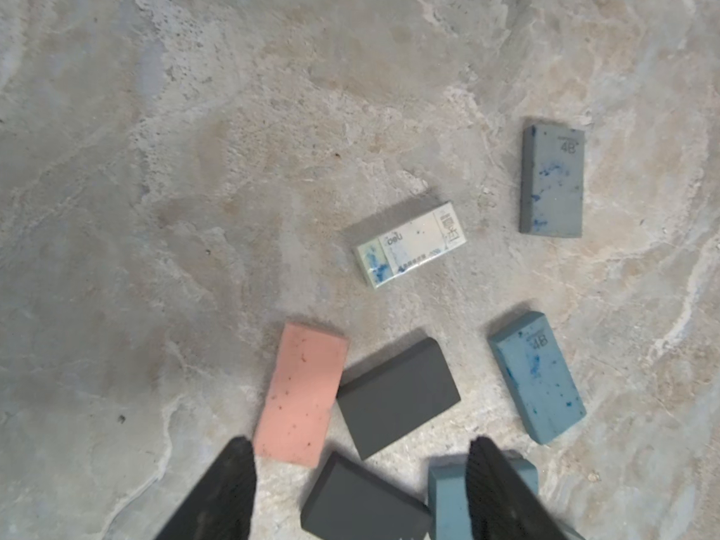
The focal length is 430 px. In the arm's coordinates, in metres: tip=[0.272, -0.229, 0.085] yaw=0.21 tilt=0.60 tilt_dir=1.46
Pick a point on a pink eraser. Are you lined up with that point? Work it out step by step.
Pink eraser: at (289, 436)
Going straight down, the gripper lands at: (327, 375)
Error right in the picture ≈ -0.013 m
Error up in the picture ≈ -0.019 m
Picture right, in the arm's axes = (cos(yaw), sin(yaw)) = (cos(0.21), sin(0.21)) = (0.978, 0.208)
Picture up, in the arm's axes = (-sin(yaw), cos(yaw)) = (-0.208, 0.978)
Move = error right × picture right + error up × picture up = -0.013 × (0.978, 0.208) + (-0.019) × (-0.208, 0.978) = (-0.009, -0.021) m
New position = tip + move = (0.272, -0.229) + (-0.009, -0.021) = (0.263, -0.250) m
Distance to move = √((-0.009)² + (-0.021)²) = 0.023 m
Lined up (within 0.02 m)? 0.023 ≥ 0.02, so no
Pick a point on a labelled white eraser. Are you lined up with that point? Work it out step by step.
Labelled white eraser: at (429, 235)
Going straight down, the gripper lands at: (327, 375)
Error right in the picture ≈ 0.039 m
Error up in the picture ≈ 0.049 m
Picture right, in the arm's axes = (cos(yaw), sin(yaw)) = (cos(0.21), sin(0.21)) = (0.978, 0.208)
Picture up, in the arm's axes = (-sin(yaw), cos(yaw)) = (-0.208, 0.978)
Move = error right × picture right + error up × picture up = 0.039 × (0.978, 0.208) + 0.049 × (-0.208, 0.978) = (0.028, 0.056) m
New position = tip + move = (0.272, -0.229) + (0.028, 0.056) = (0.300, -0.173) m
Distance to move = √(0.028² + 0.056²) = 0.063 m
Lined up (within 0.02 m)? 0.063 ≥ 0.02, so no
